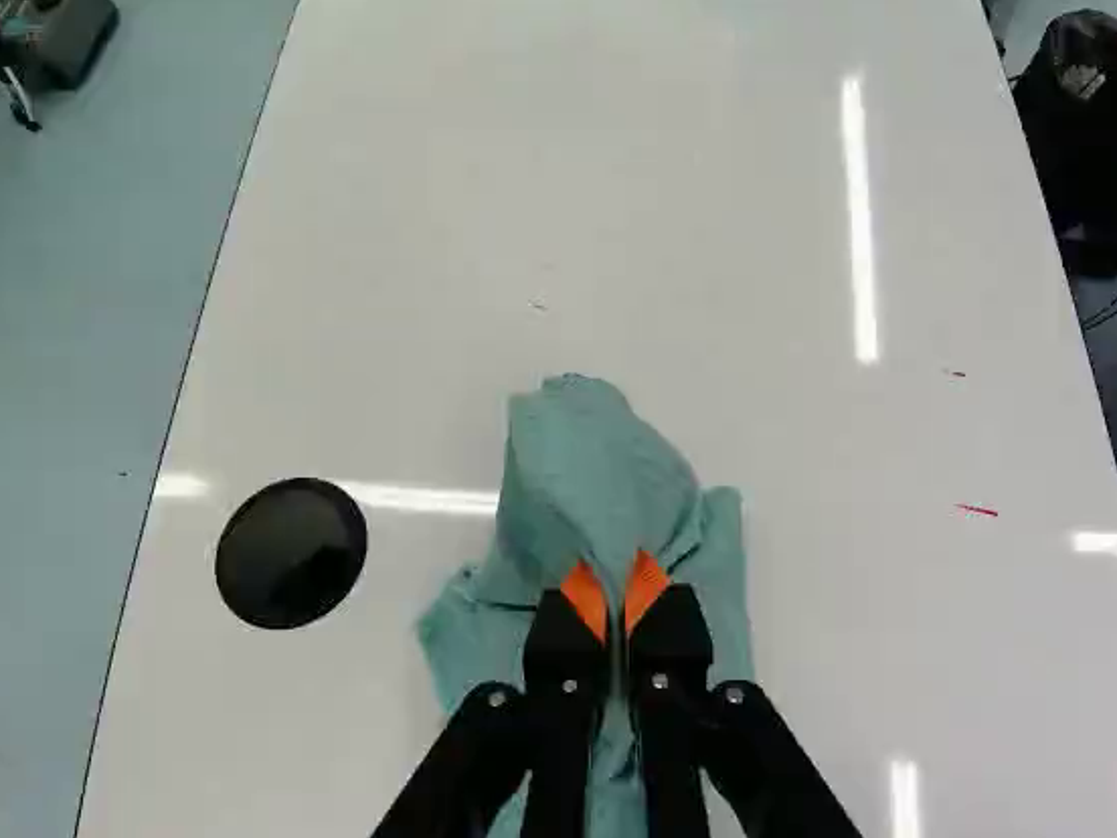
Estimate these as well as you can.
the round black disc_width (inches): 3.5
depth of the green towel (inches): 7.3
depth to the round black disc (inches): 10.9
